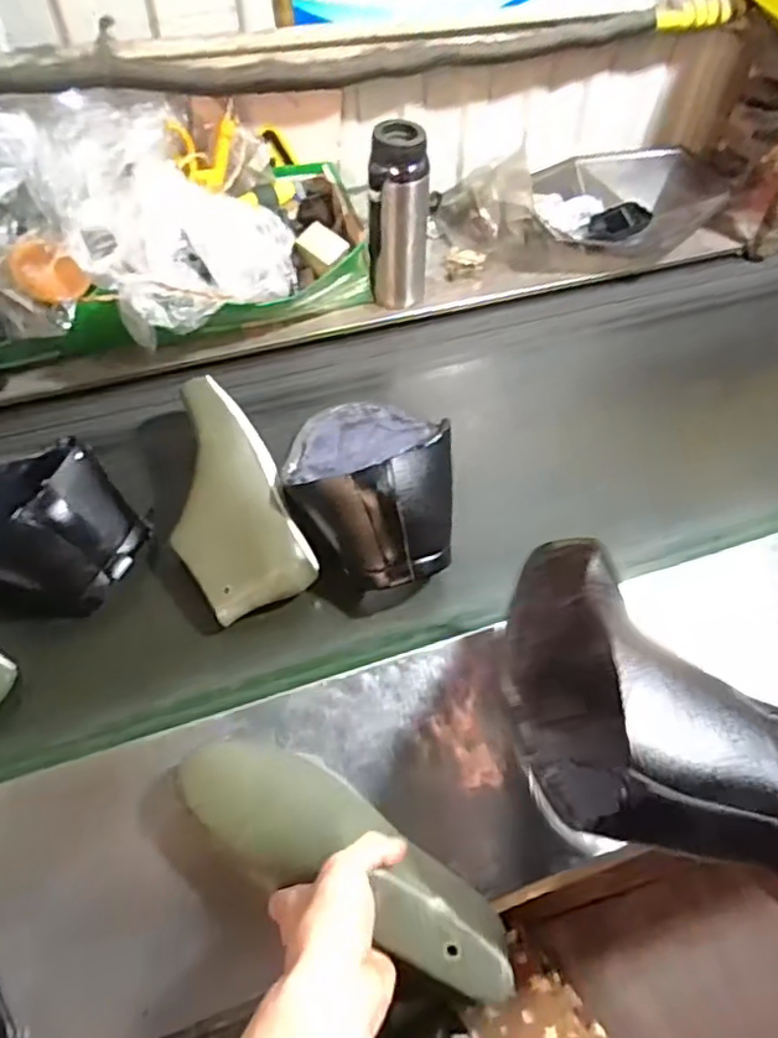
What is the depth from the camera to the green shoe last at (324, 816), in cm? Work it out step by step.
Opposite edges: (177, 774), (510, 961)
Actual span across the view ≈ 28.6 cm
Span in pixels = √((510 − 177)² + (961 − 774)²) = 382 px
Focal length ≈ 700 px
Depth = focal length × actual span / span in pixels = 700 × 28.6 / 382 = 52.4 cm
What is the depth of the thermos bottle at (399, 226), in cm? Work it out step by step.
Opposite edges: (399, 119), (399, 310)
Actual span across the view ≈ 25.0 cm
Span in pixels = 310 − 119 = 191 px
Depth = focal length × actual span / span in pixels = 700 × 25.0 / 191 = 91.6 cm
